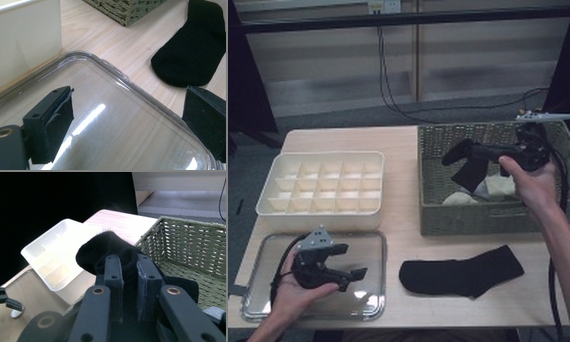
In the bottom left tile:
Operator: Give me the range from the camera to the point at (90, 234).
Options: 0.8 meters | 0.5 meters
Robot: 0.5 meters
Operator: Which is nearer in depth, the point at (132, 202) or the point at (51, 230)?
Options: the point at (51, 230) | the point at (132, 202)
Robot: the point at (51, 230)
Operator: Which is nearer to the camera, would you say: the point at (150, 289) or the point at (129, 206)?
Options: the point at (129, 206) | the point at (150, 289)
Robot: the point at (150, 289)
